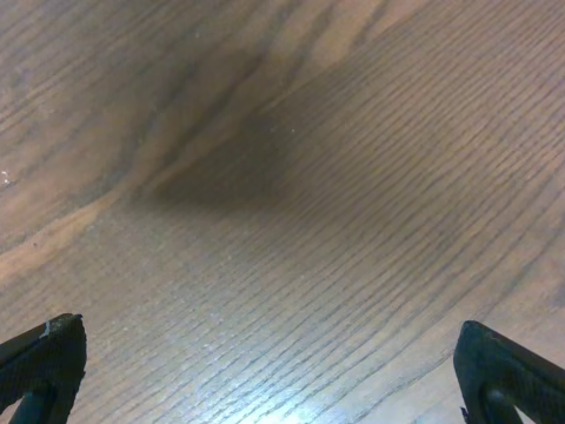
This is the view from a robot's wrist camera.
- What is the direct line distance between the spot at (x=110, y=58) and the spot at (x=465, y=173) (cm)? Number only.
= 21.3
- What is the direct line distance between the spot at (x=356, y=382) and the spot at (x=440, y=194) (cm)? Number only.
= 11.1
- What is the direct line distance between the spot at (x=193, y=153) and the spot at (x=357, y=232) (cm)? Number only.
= 10.1
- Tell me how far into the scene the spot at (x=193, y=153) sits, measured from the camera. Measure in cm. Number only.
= 21.2
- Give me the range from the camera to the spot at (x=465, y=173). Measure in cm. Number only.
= 21.5
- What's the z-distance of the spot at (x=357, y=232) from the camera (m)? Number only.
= 0.210
